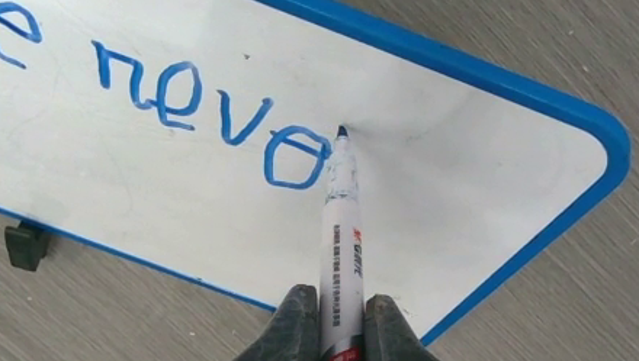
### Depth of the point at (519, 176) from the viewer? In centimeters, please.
About 18.4 cm.

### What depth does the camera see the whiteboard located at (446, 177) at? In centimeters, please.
About 19.6 cm.

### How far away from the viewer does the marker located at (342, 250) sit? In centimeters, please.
About 14.6 cm.

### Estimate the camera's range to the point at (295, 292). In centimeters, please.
About 14.4 cm.

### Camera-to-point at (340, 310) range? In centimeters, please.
About 13.2 cm.

